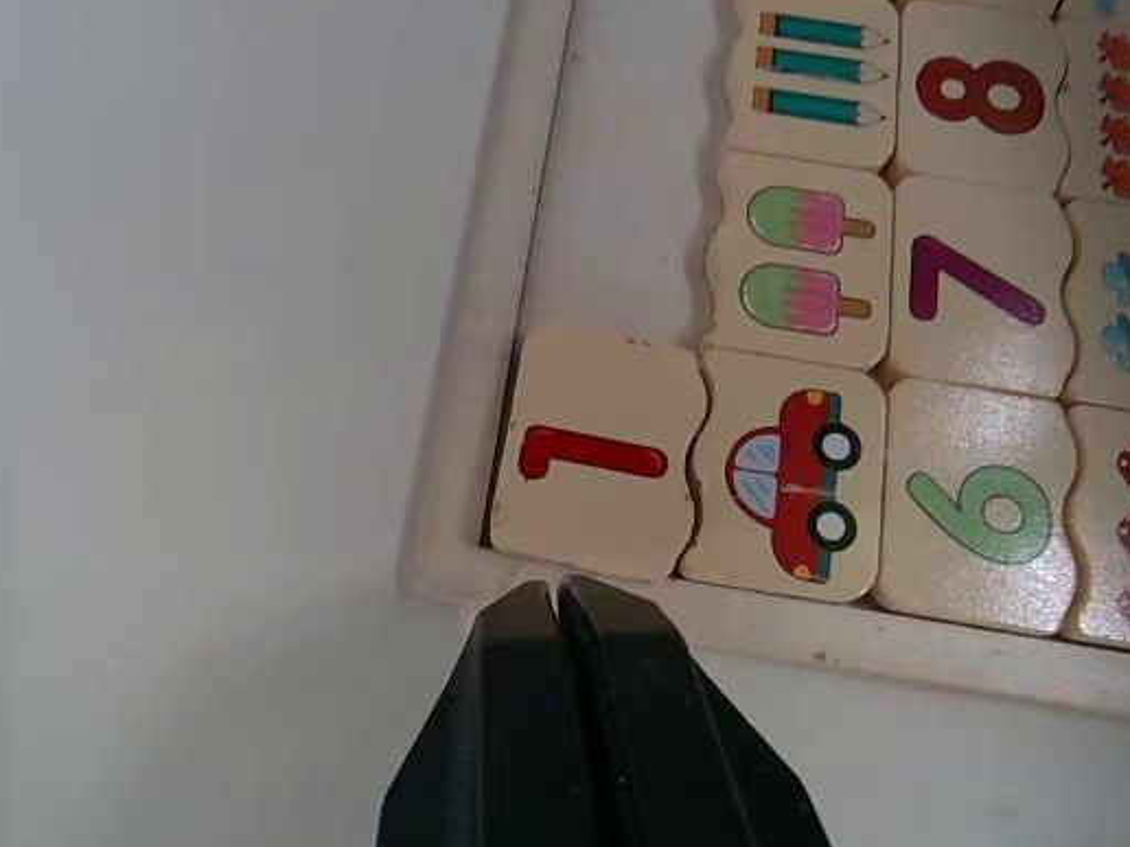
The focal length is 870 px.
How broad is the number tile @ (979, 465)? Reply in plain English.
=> Best guess: 2.6 centimetres.
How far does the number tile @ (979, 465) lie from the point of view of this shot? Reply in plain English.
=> I'd estimate 12.3 centimetres.
